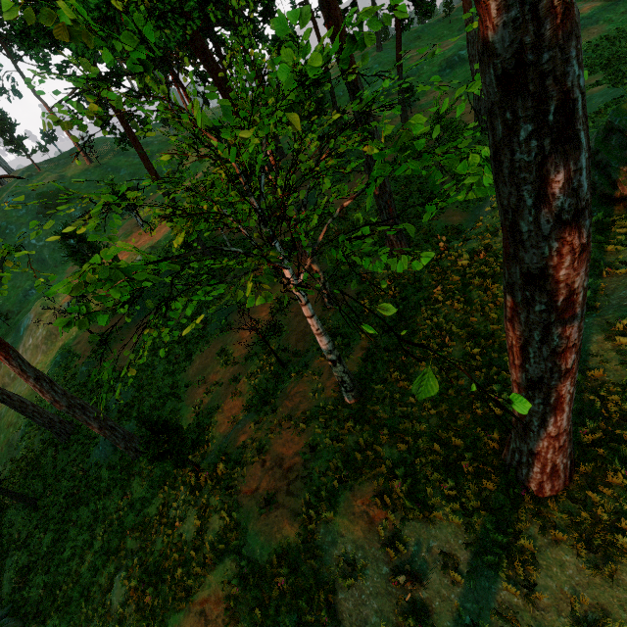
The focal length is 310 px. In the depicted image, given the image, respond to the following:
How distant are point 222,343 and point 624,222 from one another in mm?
18641

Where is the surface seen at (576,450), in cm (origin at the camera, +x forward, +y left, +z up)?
(672, -564, -293)

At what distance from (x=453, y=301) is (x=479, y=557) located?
781 centimetres

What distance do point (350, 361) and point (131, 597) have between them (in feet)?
36.0

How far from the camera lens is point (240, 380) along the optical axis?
16516 mm

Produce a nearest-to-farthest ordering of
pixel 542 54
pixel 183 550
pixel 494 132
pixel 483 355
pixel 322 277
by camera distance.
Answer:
1. pixel 542 54
2. pixel 494 132
3. pixel 483 355
4. pixel 183 550
5. pixel 322 277

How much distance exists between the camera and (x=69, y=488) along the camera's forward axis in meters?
19.4

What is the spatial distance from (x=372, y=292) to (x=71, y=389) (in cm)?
2698

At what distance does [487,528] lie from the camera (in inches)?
267

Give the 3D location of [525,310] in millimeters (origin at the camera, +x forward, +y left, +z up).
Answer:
(4160, -2815, 46)

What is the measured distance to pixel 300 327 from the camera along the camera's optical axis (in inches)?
669

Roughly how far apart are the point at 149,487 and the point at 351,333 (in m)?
11.9

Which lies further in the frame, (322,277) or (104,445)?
(104,445)

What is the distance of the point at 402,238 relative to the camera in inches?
691

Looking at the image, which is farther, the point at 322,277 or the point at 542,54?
the point at 322,277

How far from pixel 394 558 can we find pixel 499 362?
19.6ft

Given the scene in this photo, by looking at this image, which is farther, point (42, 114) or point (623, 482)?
point (42, 114)

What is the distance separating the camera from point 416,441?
8.85 m

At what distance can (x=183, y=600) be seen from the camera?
31.1ft

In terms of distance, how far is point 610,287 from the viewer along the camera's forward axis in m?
8.67

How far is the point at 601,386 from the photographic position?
7258 mm

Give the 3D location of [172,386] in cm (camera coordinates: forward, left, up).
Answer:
(1862, 835, -434)

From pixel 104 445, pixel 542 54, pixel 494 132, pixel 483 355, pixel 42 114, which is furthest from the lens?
pixel 104 445
